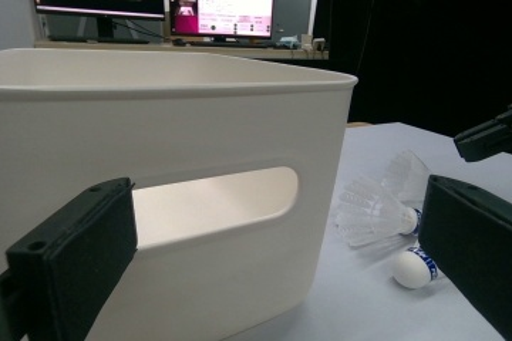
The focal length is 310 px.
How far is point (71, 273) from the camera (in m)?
0.061
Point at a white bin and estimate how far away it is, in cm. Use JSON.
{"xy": [66, 118], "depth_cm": 9.4}
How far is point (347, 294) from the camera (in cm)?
22.0
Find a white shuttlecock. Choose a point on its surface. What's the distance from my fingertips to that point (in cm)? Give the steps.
Where the fingertips would meet: at (271, 191), depth ≈ 11.4 cm
White shuttlecock: at (373, 226), depth ≈ 28.5 cm
Forward = object depth - fingertip depth = 28.5 - 11.4 = 17.1 cm
Right of the fingertips ≈ 10.9 cm
Down from the fingertips ≈ 4.5 cm
Distance = √(forward² + right² + down²) = √(17.1² + 10.9² + 4.5²) = 20.8 cm
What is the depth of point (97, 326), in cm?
13.0
